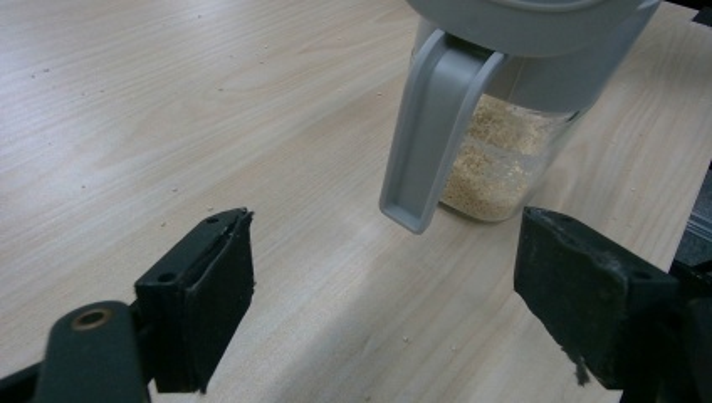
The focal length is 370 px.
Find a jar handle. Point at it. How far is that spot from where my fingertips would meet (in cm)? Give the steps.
Where the fingertips would meet: pixel (387, 225), depth ~ 11.4 cm
Jar handle: pixel (454, 69), depth ~ 11.1 cm
Forward = object depth - fingertip depth = 11.1 - 11.4 = -0.3 cm
Right of the fingertips ~ 2.0 cm
Down from the fingertips ~ -4.8 cm
Total distance = sqrt(forward**2 + right**2 + down**2) = sqrt((-0.3)**2 + 2.0**2 + (-4.8)**2) = 5.2 cm
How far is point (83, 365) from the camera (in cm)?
5.3
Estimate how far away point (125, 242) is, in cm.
16.5
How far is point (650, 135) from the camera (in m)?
0.240
